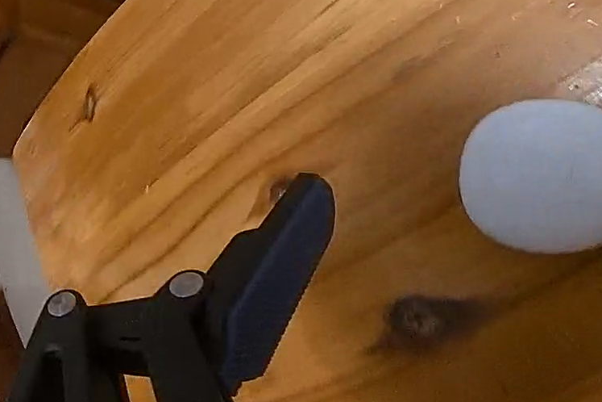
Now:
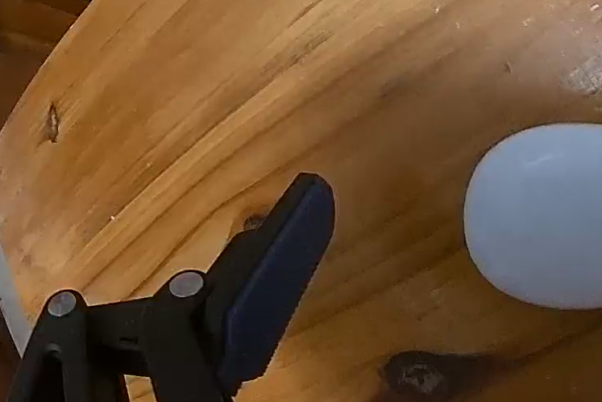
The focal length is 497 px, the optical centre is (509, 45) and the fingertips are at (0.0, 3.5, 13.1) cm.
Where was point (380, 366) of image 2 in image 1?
[385, 311]
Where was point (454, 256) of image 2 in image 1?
[451, 211]
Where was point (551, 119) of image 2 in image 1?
[532, 96]
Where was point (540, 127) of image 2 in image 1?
[523, 102]
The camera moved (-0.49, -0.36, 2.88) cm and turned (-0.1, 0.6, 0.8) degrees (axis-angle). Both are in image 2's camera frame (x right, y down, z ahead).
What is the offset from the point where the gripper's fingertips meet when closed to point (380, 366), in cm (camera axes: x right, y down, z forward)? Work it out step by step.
In image 1: (385, 311)
Lens distortion: too large to triangulate
Depth: about 12.4 cm
Right of the camera: about -3.9 cm
Down from the camera: about 9.7 cm
From the fingertips = (right, down, depth) - fingertips = (-3.9, 9.7, 12.4) - (0.0, 3.5, 13.1) = (-3.9, 6.2, -0.7) cm
If I closed now, would that point be between the fingertips? no
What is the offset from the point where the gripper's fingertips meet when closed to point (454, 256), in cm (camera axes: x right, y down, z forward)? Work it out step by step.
In image 1: (451, 211)
Lens distortion: too large to triangulate
Depth: about 12.9 cm
Right of the camera: about -1.5 cm
Down from the camera: about 5.9 cm
From the fingertips = (right, down, depth) - fingertips = (-1.5, 5.9, 12.9) - (0.0, 3.5, 13.1) = (-1.5, 2.4, -0.2) cm
If I closed now, would that point be between the fingertips? no
